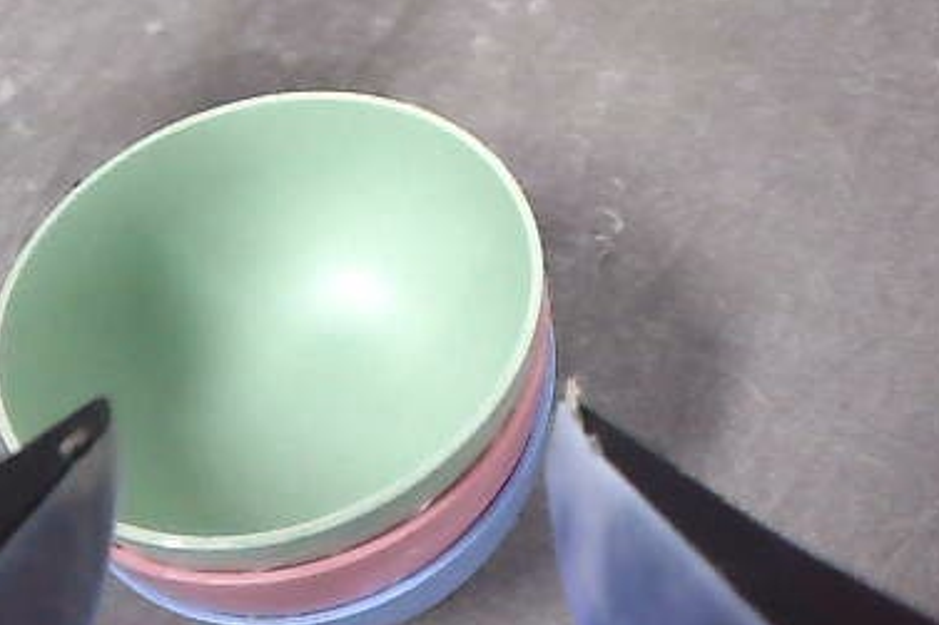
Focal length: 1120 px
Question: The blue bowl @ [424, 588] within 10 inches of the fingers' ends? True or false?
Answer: True

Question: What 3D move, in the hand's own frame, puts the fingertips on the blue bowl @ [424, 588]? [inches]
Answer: 0.8 to the right, then 4.3 down, then 4.0 forward

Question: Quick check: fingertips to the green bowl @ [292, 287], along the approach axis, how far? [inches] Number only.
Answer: 8.2

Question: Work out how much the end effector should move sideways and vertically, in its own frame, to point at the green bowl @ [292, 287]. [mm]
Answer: 13 to the left, then 80 down

